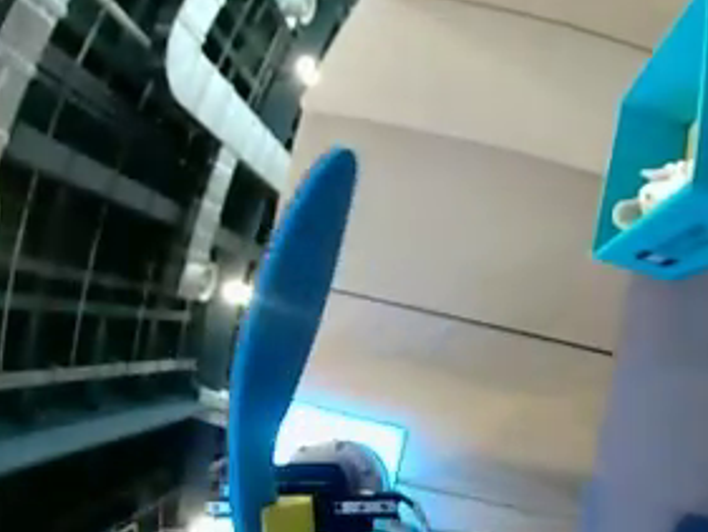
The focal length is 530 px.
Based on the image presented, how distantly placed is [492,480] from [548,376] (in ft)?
1.651

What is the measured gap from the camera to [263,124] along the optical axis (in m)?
8.034

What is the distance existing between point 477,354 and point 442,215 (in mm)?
555

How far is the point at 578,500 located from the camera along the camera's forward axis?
1940 mm

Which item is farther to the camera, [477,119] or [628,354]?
[477,119]

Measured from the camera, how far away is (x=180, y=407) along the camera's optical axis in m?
8.017

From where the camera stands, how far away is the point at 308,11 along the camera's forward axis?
750.5cm

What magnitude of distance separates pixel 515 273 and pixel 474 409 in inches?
22.39

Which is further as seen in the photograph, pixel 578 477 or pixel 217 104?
pixel 217 104

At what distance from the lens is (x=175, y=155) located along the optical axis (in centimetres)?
716.4

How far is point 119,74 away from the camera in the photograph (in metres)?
5.739

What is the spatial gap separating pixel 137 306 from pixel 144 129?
242.8 centimetres

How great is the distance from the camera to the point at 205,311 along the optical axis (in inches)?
334.51

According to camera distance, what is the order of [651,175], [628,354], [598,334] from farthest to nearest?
[598,334]
[628,354]
[651,175]

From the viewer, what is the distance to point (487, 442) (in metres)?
2.013

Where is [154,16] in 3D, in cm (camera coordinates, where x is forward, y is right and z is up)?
(576.5, -266.4, 306.6)

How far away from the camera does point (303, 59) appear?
25.359 ft

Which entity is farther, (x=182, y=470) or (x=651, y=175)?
(x=182, y=470)

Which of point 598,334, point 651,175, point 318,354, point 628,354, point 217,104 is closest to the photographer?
point 651,175

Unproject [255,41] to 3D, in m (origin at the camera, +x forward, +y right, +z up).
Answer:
(7.309, -1.635, 3.271)

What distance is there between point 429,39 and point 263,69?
6.148 meters

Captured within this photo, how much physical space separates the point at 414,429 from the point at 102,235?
18.563 ft

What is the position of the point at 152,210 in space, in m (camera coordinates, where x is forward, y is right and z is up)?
(7.034, -2.849, 0.834)
